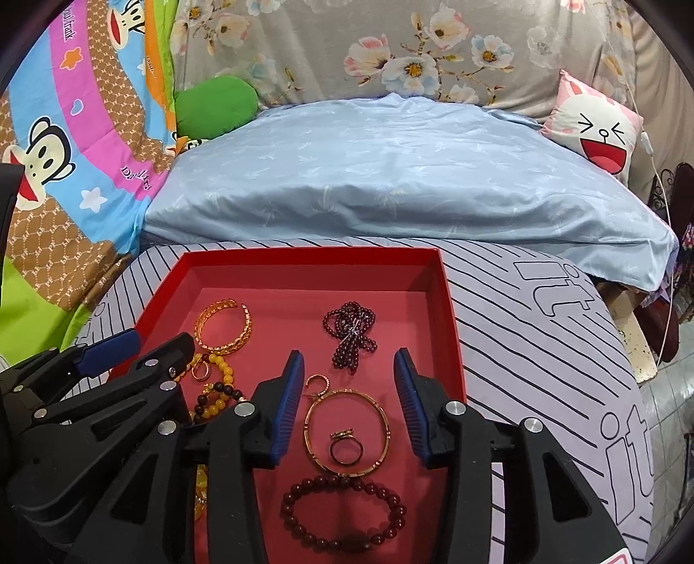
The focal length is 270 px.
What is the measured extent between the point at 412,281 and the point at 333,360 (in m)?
0.096

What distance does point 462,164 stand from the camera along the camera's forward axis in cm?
38.4

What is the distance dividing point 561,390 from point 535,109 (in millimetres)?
1114

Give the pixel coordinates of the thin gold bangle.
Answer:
(347,430)

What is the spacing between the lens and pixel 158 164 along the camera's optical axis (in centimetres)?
48.0

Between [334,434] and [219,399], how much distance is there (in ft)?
0.292

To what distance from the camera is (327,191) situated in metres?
0.339

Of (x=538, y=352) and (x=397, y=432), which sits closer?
(x=397, y=432)

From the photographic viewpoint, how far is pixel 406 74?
2.497 ft

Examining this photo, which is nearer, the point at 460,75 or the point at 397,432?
the point at 397,432

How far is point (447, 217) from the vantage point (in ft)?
1.096

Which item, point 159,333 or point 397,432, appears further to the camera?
point 159,333

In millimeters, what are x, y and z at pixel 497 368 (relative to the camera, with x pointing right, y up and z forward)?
(112, -58, 175)

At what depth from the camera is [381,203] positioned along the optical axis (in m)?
0.337

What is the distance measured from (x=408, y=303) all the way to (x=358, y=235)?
17.4cm

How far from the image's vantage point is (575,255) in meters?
0.318

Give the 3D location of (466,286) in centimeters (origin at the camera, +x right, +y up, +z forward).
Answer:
(11.0, 0.5, 23.5)

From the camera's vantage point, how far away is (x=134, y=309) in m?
0.256
